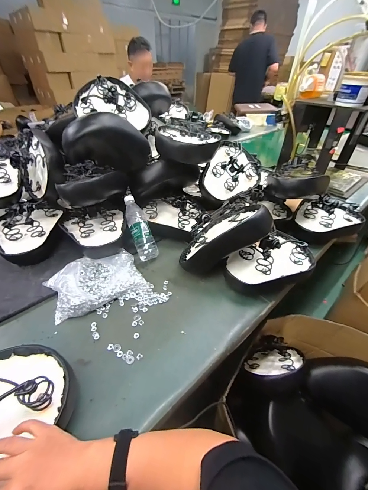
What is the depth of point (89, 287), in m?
0.577
